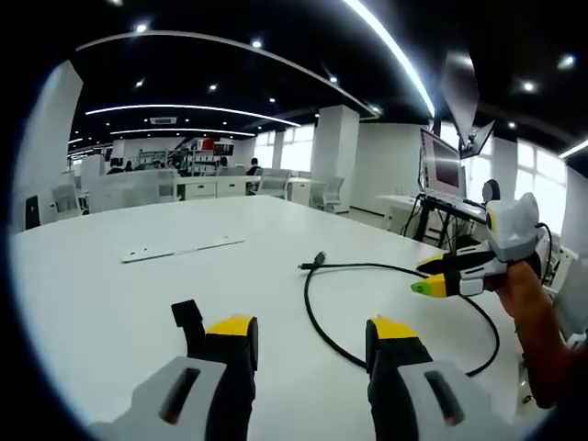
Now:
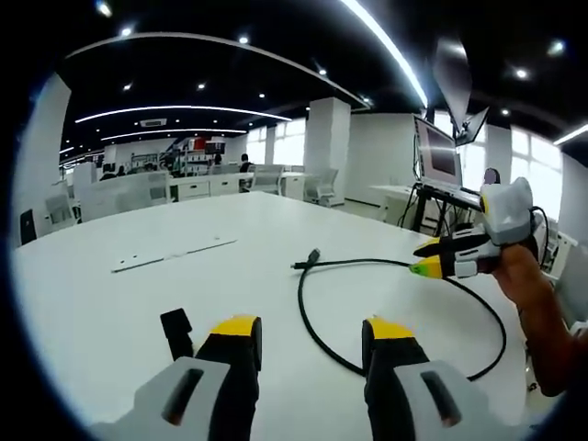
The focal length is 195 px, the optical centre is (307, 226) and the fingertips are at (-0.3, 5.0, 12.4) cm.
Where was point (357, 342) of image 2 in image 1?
[361, 341]
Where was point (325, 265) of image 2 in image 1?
[331, 267]
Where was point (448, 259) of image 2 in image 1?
[453, 277]
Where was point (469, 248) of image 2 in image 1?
[474, 266]
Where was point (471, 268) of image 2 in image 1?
[477, 286]
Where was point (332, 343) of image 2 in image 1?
[337, 340]
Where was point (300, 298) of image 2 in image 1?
[306, 297]
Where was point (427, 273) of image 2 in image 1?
[430, 292]
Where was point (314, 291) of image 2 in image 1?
[320, 291]
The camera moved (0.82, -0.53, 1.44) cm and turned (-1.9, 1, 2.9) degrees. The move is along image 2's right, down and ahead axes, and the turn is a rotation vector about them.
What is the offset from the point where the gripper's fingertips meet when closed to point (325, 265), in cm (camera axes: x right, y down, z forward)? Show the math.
Match in image 1: (331, 267)
Lens distortion: small
With the camera's turn undone = (331, 267) rotated by (1.9, -1, -2.9) degrees = (329, 259)
Parallax in y = 259 - 265 = -6 px, too small to triangulate
Depth by eye ≈ 31.8 cm
Right of the camera = (x - centre x) × depth / focal length = (325 - 307) × 31.8 / 195 = 2.9 cm
Down from the camera = (y - centre y) × depth / focal length = (265 - 226) × 31.8 / 195 = 6.4 cm
Offset = (right, down, depth) - fingertips = (2.9, 6.4, 31.8) - (-0.3, 5.0, 12.4) = (3.2, 1.4, 19.4) cm
Between the fingers? no
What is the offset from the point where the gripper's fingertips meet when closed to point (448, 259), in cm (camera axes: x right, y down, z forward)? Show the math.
Match in image 1: (453, 277)
Lens distortion: too large to triangulate
Depth by eye ≈ 19.3 cm
Right of the camera ≈ 17.5 cm
Down from the camera ≈ 4.1 cm
Offset = (right, down, depth) - fingertips = (17.5, 4.1, 19.3) - (-0.3, 5.0, 12.4) = (17.8, -0.9, 6.9) cm
Between the fingers? no
